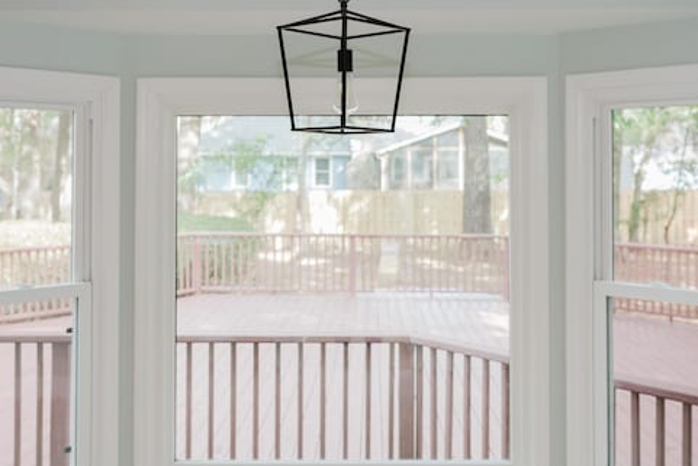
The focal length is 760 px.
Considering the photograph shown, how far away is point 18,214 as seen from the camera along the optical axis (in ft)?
9.73

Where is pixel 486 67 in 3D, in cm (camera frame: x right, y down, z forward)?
(56, -67, 312)

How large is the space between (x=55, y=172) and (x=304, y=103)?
1036 mm

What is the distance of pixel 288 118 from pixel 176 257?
76 centimetres

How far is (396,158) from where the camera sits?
130 inches

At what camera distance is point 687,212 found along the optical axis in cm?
290

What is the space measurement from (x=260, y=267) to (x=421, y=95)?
3.29 feet

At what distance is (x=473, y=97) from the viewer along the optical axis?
3.15 metres

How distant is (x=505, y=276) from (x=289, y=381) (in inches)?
40.8

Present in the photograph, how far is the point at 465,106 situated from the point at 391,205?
52cm

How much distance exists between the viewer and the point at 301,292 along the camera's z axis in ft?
10.8

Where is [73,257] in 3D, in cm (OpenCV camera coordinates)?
(-112, 10, 309)

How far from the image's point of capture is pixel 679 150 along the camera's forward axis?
9.57 feet

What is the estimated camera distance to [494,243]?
327cm

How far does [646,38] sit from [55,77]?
226cm

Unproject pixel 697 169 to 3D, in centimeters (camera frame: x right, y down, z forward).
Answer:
(132, -24, 289)

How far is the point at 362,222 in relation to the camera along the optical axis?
10.9 feet

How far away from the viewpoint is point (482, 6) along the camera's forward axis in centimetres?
272
